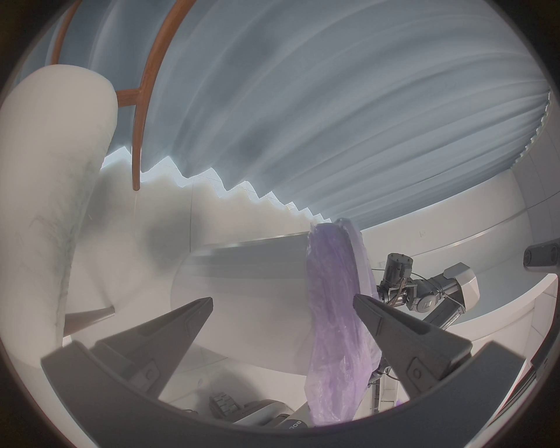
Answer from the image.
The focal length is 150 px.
[request] Determine whether point column 180, row 252 is located at a distance greater than 400 millimeters from the camera.
[reply] Yes
[request] What distance separates point column 405, row 135 from the camera?
[reply] ~491 millimeters
[request] Along the viewing direction, how far away is point column 272, row 96?
[reply] ~363 millimeters
[request] Figure out whether point column 351, row 94 or point column 325, row 137 is nearer the camera.
[reply] Point column 351, row 94
[request] Not the pixel distance, the real one: how far is point column 302, row 94 from point column 180, row 252?
[reply] ~654 millimeters
[request] I'm checking: point column 270, row 164 further than 1000 millimeters from the camera?
[reply] No
[request] How far back from the lens is point column 302, row 94?
[reply] ~359 millimeters
